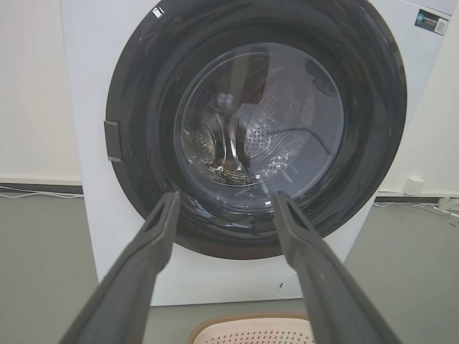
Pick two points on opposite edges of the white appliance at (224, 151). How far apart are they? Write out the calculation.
True span ≈ 53.3 cm
Edges: (79, 151), (395, 151)
Apparent span = 395 − 79 = 316 px
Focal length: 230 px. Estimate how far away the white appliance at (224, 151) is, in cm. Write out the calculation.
Distance from the camera = focal length × true span ÷ apparent span = 230 × 53.3 ÷ 316 = 38.8 cm
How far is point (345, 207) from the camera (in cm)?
44.3
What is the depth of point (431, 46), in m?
0.374
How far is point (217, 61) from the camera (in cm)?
34.5
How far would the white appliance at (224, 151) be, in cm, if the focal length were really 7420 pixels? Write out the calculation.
Distance from the camera = focal length × true span ÷ apparent span = 7420 × 53.3 ÷ 316 = 1251.5 cm
